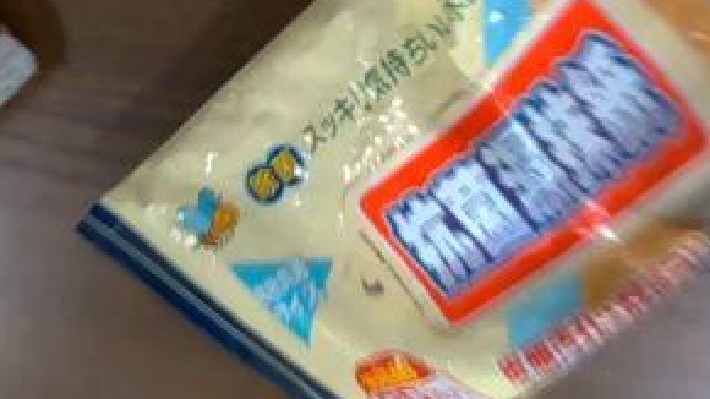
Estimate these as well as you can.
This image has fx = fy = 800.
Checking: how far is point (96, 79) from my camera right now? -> 9.8 inches
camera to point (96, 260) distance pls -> 10.8 inches
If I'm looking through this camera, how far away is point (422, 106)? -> 7.8 inches
